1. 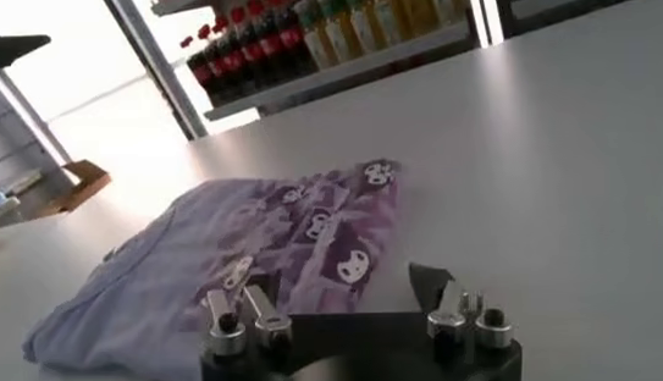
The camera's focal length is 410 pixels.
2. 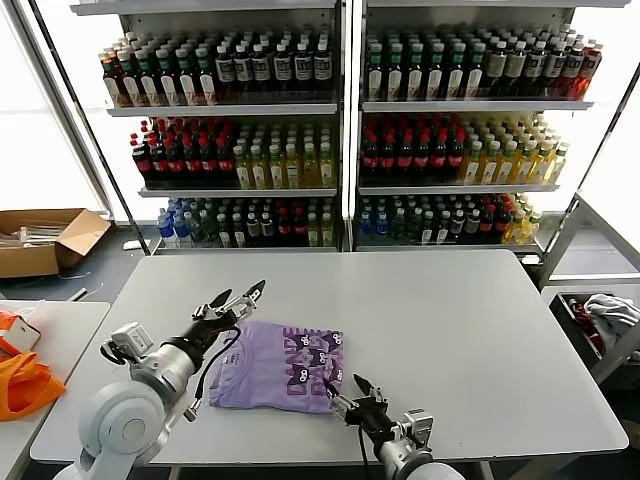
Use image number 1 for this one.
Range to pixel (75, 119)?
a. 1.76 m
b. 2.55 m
b.
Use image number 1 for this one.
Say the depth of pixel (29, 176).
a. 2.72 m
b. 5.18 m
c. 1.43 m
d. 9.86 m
a.
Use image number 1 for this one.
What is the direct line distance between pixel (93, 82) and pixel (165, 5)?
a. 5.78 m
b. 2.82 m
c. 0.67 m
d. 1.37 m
d.
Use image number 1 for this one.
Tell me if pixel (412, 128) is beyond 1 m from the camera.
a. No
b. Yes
a.
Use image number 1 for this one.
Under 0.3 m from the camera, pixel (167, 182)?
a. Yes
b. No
b.
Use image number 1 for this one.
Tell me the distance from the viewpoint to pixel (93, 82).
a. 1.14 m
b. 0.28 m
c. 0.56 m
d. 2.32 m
d.
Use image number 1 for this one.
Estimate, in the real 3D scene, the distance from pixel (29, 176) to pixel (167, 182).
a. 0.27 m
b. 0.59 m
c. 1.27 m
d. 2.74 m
d.
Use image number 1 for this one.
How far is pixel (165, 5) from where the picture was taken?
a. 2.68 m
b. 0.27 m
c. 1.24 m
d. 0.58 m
c.
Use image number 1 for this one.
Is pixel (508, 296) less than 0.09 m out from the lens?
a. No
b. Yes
a.
